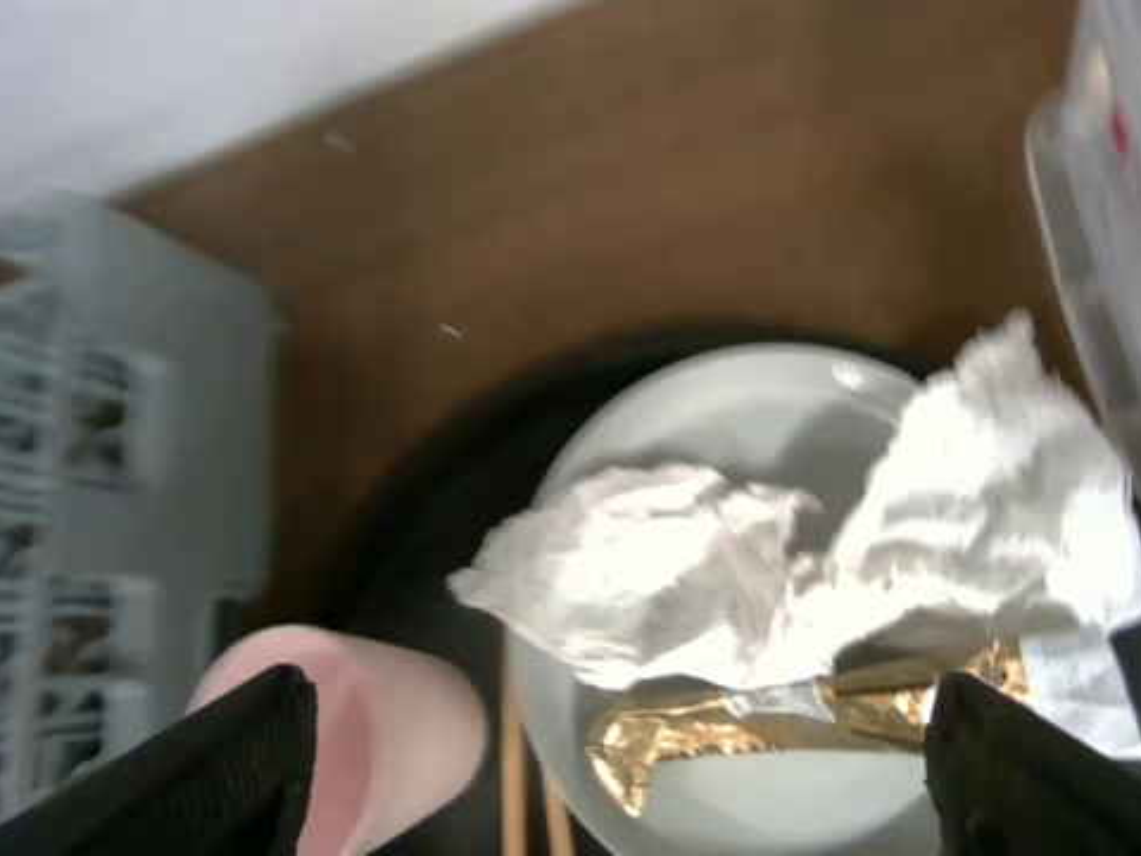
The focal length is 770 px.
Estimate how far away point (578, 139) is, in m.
0.368
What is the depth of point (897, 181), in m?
0.308
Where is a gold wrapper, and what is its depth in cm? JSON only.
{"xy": [856, 712], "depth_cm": 22.3}
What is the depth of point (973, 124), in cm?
30.4
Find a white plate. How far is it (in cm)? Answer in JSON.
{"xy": [768, 412], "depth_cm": 29.3}
